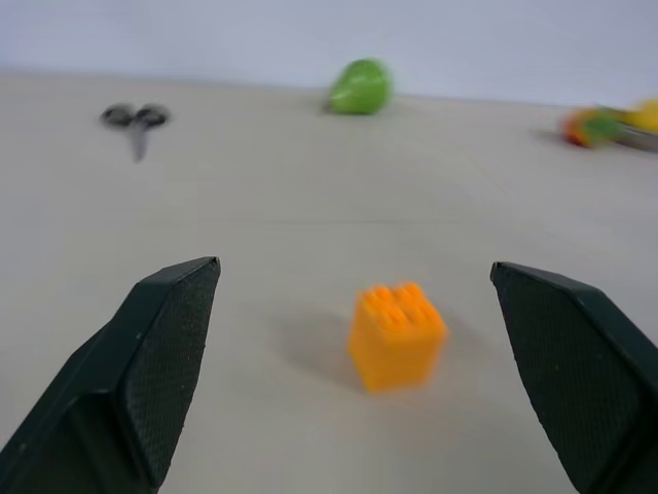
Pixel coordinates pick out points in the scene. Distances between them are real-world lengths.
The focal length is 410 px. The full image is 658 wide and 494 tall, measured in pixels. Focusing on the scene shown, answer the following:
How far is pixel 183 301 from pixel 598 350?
0.073m

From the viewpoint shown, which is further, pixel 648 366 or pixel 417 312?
pixel 417 312

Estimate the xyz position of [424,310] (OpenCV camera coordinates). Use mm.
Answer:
(43, 28, 185)

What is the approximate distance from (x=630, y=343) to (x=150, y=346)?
76 millimetres

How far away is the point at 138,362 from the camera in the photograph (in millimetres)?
60

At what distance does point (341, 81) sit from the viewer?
1.760 ft

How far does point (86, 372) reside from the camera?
0.058 meters

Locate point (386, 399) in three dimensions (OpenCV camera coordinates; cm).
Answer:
(2.6, 7.0, 18.6)

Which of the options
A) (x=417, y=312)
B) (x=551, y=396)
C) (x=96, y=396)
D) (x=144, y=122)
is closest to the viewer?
(x=96, y=396)

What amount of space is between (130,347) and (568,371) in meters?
0.074

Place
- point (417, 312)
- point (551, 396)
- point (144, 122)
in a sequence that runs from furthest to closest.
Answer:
point (144, 122) > point (417, 312) > point (551, 396)

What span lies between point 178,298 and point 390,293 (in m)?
0.129

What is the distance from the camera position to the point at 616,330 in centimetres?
6.5

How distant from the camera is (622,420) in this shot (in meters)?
0.060

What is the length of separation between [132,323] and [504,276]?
0.082 metres

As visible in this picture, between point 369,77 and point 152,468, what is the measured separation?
0.536 m

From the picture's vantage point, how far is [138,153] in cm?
37.1

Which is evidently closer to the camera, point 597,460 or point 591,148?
point 597,460

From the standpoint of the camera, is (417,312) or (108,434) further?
(417,312)

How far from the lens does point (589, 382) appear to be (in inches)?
2.62

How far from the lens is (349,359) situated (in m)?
0.202

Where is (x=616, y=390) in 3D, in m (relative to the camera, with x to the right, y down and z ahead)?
(0.044, 0.022, 0.061)

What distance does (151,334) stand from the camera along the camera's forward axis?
0.064 metres
